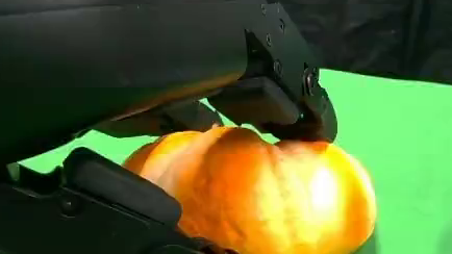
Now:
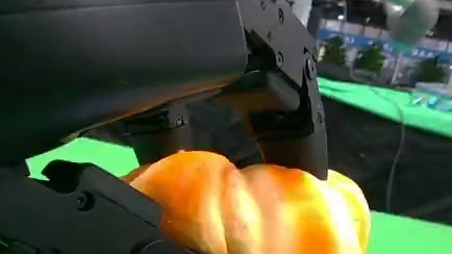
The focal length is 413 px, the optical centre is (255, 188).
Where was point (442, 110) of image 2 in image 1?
out of view
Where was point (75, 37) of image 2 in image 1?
on the gripper
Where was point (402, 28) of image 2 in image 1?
out of view
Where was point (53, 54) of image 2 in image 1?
on the gripper
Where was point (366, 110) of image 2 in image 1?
out of view
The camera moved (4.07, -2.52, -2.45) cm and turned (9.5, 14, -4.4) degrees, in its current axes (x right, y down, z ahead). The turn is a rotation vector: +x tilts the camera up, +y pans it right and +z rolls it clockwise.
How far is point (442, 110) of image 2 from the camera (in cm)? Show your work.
Match in image 1: out of view, so can't triangulate
Estimated depth ≈ 90.9 cm
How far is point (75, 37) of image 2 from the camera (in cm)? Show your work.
Match in image 1: it moves with the camera, so can't triangulate
Estimated depth ≈ 6.0 cm
